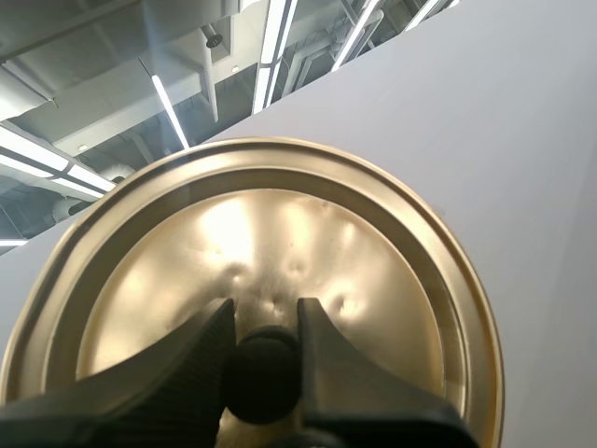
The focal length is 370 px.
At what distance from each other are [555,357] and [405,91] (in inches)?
10.54

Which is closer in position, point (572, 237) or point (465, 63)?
point (465, 63)

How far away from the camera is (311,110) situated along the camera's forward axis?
23.1 centimetres

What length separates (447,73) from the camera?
0.256 meters

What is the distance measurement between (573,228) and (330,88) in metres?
0.247

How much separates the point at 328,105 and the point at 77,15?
0.885 feet

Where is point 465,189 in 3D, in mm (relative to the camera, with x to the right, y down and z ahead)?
(115, -21, 257)

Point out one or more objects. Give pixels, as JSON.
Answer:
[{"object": "gold lid", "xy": [280, 233]}]

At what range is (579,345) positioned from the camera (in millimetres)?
322

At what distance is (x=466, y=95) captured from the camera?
0.259 metres

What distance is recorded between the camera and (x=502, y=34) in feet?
0.884

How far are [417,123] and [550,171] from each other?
0.117m

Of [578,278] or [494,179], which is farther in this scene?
[578,278]

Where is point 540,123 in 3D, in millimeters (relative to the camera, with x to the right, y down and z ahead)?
(179, -72, 273)

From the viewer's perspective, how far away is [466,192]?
0.258 meters

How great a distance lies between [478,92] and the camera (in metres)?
0.261

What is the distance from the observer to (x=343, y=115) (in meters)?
0.236
